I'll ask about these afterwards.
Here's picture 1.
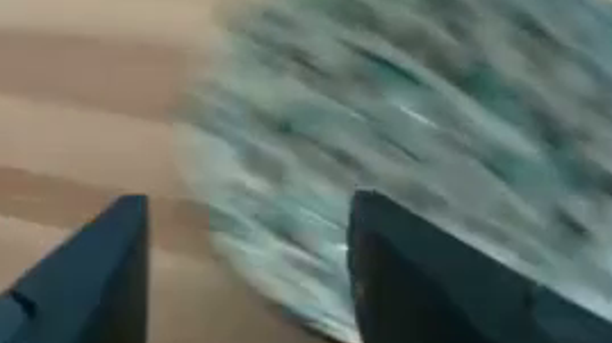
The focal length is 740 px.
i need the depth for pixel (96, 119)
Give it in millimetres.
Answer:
272 millimeters
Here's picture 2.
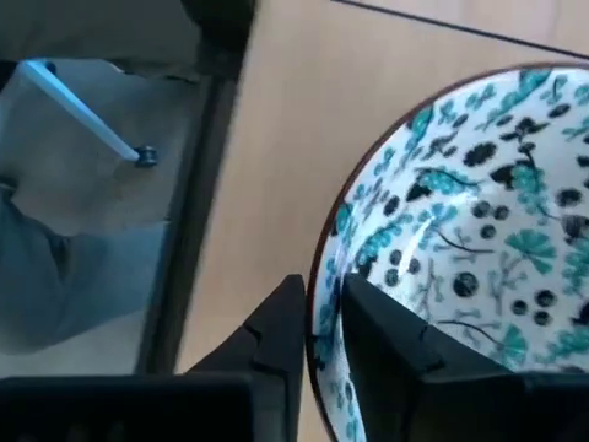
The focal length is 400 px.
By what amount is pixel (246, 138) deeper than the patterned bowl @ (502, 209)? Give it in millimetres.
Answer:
41 millimeters
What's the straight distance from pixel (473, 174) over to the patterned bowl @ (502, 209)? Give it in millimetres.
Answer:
18 millimeters
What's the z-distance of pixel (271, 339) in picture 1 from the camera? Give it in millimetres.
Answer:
229 millimeters
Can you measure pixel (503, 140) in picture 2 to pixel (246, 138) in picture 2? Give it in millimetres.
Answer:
104 millimeters
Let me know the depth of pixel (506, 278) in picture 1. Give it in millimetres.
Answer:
81 millimeters
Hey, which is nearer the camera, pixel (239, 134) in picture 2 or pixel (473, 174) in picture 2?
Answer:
Pixel (473, 174) in picture 2
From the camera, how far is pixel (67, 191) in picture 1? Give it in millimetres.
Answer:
256 millimeters
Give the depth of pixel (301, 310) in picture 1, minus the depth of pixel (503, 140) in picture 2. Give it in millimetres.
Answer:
64 millimeters
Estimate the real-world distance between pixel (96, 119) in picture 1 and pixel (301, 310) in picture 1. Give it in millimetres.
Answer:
127 millimeters
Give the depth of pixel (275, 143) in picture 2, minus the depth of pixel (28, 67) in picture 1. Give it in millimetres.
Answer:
-106 millimeters
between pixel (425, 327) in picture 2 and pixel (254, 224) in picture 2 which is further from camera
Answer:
Pixel (254, 224) in picture 2
